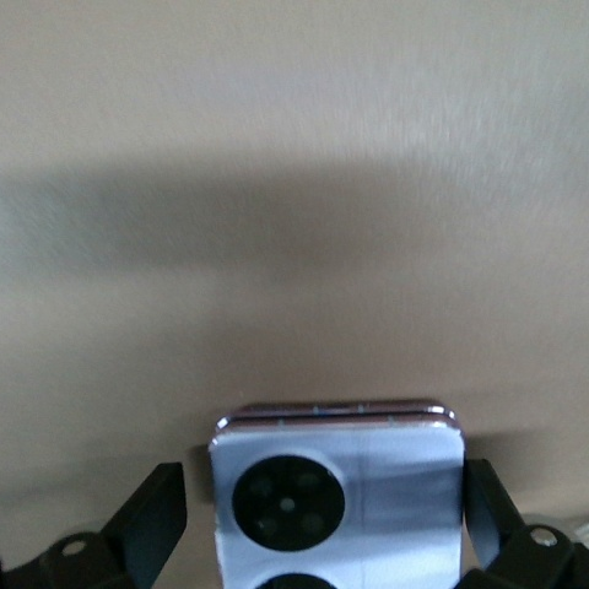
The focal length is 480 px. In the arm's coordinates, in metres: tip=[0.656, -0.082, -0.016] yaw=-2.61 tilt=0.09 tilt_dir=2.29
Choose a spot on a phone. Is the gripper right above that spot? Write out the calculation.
Phone: pixel (339, 485)
Spot straight below the gripper: (325, 469)
Offset right in the image ≈ 0.006 m
Offset up in the image ≈ 0.008 m, ignoring height (the point only appears below the landing spot because of the viewpoint)
Image right, in the arm's axes = (cos(yaw), sin(yaw)) = (cos(-2.61), sin(-2.61)) = (-0.862, -0.507)
Image up, in the arm's axes = (-sin(yaw), cos(yaw)) = (0.507, -0.862)
Move = offset right · image right + offset up · image up = 0.006 · (-0.862, -0.507) + 0.008 · (0.507, -0.862) = (-0.001, -0.010) m
Target = tip + move = (0.656, -0.082) + (-0.001, -0.010) = (0.655, -0.092) m
Length of the move = √((-0.001)² + (-0.010)²) = 0.010 m
Lined up (within 0.02 m)? 0.010 < 0.02, so yes
